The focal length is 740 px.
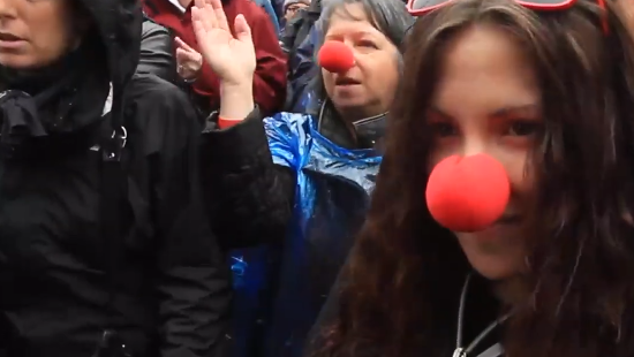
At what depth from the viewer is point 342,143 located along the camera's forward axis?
221 cm

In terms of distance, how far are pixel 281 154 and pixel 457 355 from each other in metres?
1.15

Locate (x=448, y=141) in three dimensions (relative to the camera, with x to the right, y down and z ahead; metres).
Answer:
(0.22, -0.06, 1.20)

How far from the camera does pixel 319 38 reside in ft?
7.96

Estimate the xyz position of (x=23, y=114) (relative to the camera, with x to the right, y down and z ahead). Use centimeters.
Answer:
(-65, -14, 175)

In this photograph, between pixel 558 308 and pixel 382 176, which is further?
pixel 382 176

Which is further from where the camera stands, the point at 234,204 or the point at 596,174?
the point at 234,204

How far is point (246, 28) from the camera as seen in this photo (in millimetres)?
2108

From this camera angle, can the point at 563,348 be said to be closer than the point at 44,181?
Yes

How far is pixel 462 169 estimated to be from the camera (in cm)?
100

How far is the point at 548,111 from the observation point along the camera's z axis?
3.51ft

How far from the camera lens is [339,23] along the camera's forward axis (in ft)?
7.40

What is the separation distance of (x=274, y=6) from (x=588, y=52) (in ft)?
21.2

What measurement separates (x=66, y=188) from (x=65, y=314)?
31 cm

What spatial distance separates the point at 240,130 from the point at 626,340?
1.12 meters

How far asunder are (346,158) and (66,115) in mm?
749

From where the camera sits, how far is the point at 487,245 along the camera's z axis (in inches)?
45.9

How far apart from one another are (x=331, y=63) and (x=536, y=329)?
1202 millimetres

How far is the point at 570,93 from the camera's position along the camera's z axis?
1.07 meters

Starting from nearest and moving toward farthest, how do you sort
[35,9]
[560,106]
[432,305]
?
1. [560,106]
2. [432,305]
3. [35,9]

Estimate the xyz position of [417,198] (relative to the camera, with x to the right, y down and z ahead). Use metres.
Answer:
(0.18, 0.04, 1.30)

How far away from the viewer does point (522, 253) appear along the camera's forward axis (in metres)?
1.14

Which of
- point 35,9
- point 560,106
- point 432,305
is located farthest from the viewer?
point 35,9
